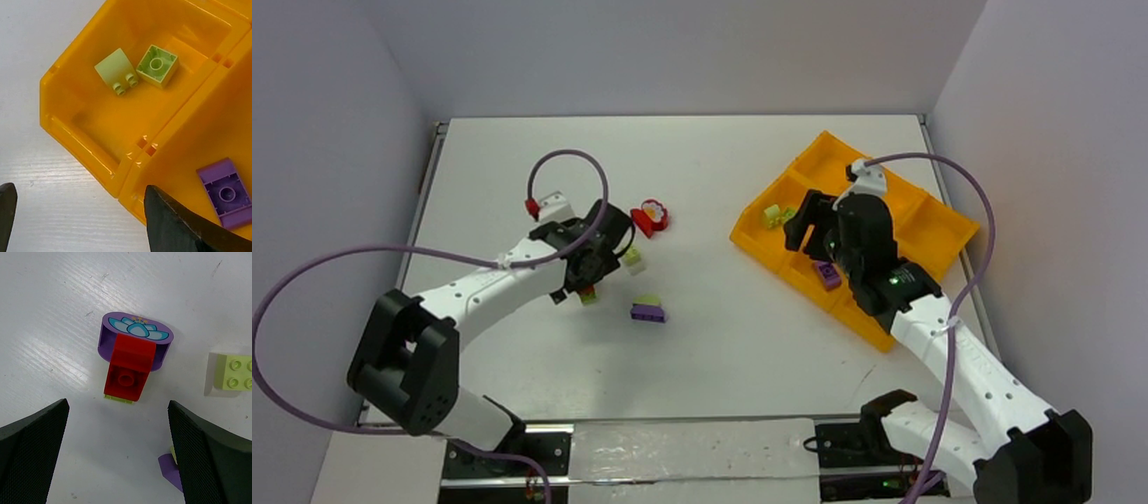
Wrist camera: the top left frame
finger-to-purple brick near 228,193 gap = 17.2 cm
